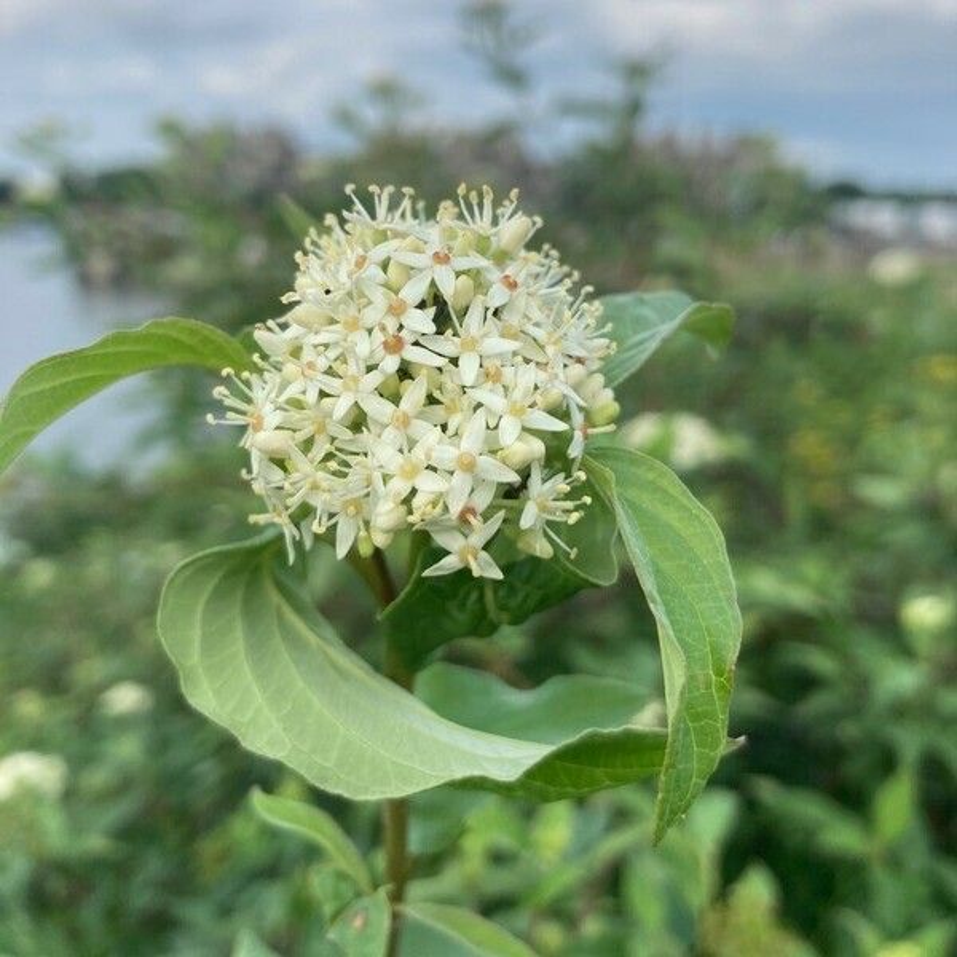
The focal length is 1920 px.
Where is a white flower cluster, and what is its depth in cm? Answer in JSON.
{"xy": [425, 385], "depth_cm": 23.4}
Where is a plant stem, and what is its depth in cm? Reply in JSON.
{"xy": [396, 804], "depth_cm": 26.8}
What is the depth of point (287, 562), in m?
0.258
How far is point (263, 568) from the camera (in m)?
0.255
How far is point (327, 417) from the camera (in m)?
0.237
